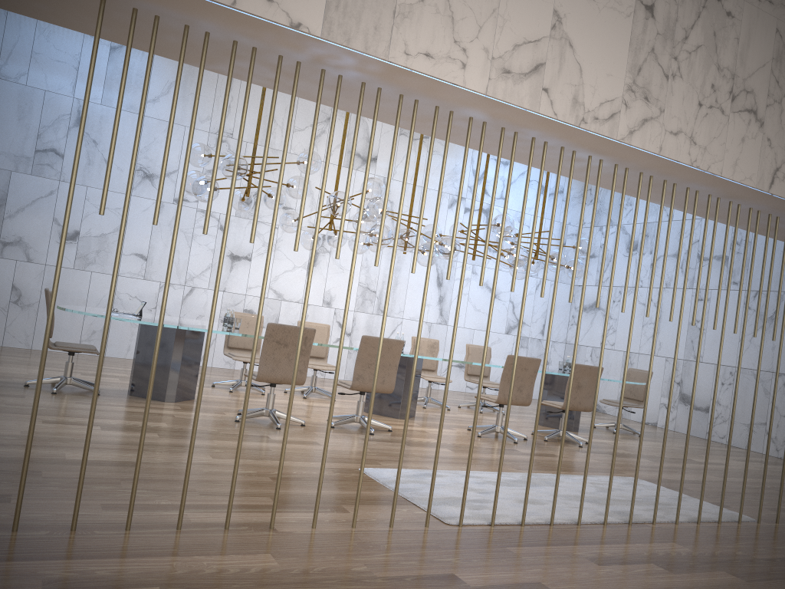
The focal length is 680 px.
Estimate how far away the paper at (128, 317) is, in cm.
669.4
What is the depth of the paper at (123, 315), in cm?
689.6
